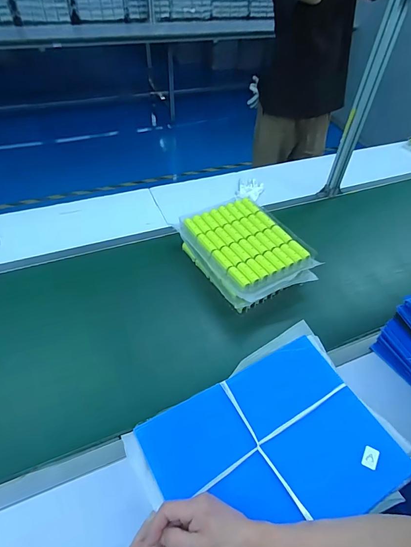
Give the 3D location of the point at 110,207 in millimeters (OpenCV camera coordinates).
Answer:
(-336, -226, 1271)

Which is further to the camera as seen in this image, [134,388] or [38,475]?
[134,388]

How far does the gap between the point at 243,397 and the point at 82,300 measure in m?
0.687

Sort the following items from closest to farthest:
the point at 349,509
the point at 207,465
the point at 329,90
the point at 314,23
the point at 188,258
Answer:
the point at 349,509, the point at 207,465, the point at 188,258, the point at 314,23, the point at 329,90

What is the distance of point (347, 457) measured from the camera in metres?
0.469

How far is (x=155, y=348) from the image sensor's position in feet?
3.525

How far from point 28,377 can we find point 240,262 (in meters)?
0.665

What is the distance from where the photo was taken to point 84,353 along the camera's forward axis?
1013 mm

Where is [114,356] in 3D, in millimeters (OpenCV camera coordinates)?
(-282, 262, 1041)

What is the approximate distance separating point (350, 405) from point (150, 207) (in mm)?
982

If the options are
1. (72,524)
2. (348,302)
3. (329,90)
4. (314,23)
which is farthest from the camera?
(329,90)

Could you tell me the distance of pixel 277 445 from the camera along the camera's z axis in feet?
1.584

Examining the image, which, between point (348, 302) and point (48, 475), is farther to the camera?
point (348, 302)

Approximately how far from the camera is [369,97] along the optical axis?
1.169m

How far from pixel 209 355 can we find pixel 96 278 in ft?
1.411

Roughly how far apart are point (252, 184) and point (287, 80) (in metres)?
0.603

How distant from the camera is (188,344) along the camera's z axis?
1.077 metres

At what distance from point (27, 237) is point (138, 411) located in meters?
0.676

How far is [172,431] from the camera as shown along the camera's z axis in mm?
515

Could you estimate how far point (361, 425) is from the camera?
19.53 inches

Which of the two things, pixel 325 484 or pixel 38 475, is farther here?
pixel 38 475

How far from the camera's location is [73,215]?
4.042 ft

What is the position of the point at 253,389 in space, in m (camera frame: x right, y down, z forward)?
(0.081, 0.196, 0.541)
